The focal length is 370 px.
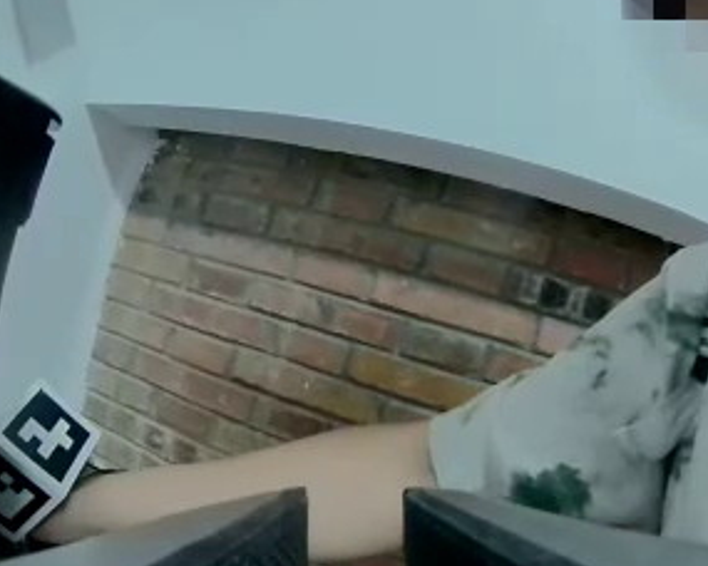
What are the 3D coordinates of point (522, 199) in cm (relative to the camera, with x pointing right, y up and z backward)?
(25.1, 12.6, -52.6)

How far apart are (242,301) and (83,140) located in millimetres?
393

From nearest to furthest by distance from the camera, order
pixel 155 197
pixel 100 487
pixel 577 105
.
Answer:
pixel 100 487
pixel 577 105
pixel 155 197

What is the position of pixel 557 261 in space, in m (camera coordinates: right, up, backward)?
(0.297, 0.033, -0.507)

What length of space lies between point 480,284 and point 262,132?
381 mm

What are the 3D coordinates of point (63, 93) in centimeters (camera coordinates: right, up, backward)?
(-46.6, 31.1, -48.3)

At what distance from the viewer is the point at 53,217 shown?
51.5 cm

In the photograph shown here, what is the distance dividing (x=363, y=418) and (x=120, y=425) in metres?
0.446

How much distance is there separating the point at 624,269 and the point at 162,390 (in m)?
0.763

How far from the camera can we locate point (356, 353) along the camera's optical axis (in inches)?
21.26

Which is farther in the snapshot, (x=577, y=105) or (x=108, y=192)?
(x=108, y=192)

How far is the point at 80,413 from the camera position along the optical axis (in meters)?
0.603

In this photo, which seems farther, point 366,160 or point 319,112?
point 366,160

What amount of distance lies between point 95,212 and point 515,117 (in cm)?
67.4

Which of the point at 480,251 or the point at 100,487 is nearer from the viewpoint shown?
the point at 100,487

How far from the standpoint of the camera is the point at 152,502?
223mm

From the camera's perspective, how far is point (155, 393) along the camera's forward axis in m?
0.584

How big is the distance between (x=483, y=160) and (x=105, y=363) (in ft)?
2.299

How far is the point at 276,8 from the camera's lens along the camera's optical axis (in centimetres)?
45.0

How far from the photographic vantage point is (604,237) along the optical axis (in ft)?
1.632

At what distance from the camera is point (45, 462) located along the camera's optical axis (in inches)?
7.31

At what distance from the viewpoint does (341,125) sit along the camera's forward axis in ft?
1.402

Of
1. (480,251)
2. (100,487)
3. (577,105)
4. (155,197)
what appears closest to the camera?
(100,487)
